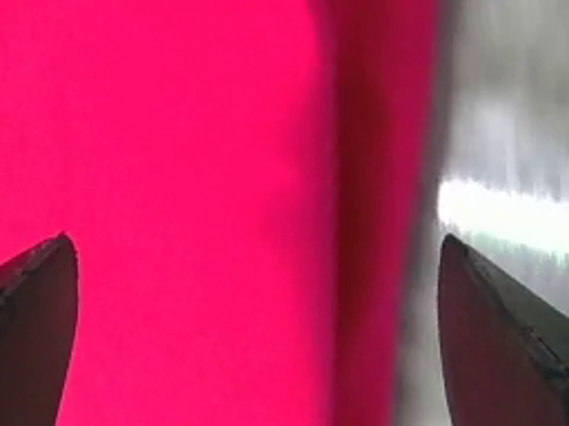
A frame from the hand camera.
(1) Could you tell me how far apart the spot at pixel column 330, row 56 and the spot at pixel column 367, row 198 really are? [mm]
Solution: Estimated: 33 millimetres.
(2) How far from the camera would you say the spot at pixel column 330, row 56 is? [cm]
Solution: I'd say 17.0 centimetres.
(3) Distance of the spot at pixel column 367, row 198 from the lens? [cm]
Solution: Approximately 18.6 centimetres.
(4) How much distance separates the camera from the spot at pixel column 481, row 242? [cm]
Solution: The depth is 18.7 centimetres.
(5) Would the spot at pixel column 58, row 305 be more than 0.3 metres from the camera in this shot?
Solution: No
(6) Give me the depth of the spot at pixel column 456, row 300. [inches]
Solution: Somewhere near 5.1 inches.
